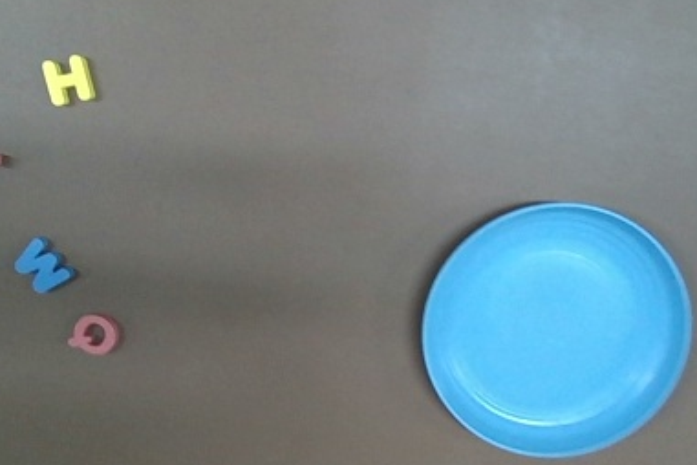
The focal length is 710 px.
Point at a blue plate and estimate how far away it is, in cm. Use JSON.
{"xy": [557, 326], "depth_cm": 54.3}
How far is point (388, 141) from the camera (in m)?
0.518
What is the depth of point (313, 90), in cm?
51.0
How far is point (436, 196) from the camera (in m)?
0.526
